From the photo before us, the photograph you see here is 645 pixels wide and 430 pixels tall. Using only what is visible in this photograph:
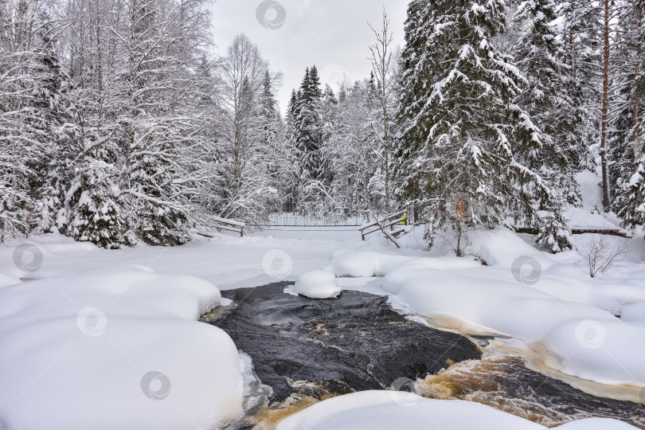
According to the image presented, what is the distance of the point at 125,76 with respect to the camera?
14.1 metres

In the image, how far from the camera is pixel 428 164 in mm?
10836

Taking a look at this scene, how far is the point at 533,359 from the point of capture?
16.7 feet

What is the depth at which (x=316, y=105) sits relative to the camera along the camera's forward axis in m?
32.6

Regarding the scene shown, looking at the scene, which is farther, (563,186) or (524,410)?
(563,186)

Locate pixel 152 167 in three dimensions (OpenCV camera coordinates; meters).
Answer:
(-7.36, -2.05, 14.20)

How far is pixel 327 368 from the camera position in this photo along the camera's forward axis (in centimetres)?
475

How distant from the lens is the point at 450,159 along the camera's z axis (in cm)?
1026

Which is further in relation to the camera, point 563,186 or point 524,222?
point 563,186

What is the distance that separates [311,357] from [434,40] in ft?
33.8

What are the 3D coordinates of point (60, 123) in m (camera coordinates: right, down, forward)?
(-12.44, -4.34, 15.60)

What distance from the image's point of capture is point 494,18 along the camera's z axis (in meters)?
10.7

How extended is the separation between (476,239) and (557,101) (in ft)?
35.9

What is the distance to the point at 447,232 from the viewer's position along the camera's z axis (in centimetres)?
1165

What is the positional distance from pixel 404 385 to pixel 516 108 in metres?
10.3

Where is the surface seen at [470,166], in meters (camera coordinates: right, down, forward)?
(4.51, -1.50, 10.02)

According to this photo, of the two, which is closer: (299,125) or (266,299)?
(266,299)

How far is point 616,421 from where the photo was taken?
2.50 metres

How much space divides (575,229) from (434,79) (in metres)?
8.69

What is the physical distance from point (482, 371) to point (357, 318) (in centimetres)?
268

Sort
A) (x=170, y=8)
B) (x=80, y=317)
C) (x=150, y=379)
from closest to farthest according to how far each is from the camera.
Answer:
(x=150, y=379)
(x=80, y=317)
(x=170, y=8)

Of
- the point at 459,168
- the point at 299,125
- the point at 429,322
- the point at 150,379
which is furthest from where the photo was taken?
the point at 299,125

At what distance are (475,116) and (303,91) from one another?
24304mm
